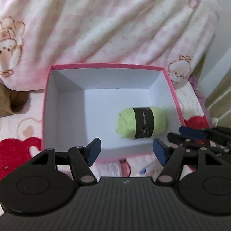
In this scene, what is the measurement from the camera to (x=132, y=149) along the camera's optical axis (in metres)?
0.332

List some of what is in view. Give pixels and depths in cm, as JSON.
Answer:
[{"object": "pink box", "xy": [106, 65], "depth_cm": 28.2}]

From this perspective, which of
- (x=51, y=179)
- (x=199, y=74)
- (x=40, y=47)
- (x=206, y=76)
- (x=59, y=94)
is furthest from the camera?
(x=206, y=76)

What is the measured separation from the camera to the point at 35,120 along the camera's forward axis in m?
0.308

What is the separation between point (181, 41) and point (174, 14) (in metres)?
0.086

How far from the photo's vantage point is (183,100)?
41.6cm

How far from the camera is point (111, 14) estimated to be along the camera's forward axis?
0.708 feet

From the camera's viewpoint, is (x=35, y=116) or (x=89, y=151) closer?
(x=89, y=151)

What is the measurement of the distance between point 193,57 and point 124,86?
9.28 inches

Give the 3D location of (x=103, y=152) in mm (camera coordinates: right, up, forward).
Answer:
(-31, -90, 317)

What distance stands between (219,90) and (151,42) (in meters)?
0.538

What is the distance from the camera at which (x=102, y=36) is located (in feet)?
0.824

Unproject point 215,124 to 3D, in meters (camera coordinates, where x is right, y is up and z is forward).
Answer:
(0.613, -0.061, 0.645)

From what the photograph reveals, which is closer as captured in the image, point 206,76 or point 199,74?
point 199,74

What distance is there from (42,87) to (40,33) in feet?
0.487

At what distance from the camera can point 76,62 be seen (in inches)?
11.09

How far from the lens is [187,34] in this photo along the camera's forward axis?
0.272 meters

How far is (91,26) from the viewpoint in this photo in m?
0.228
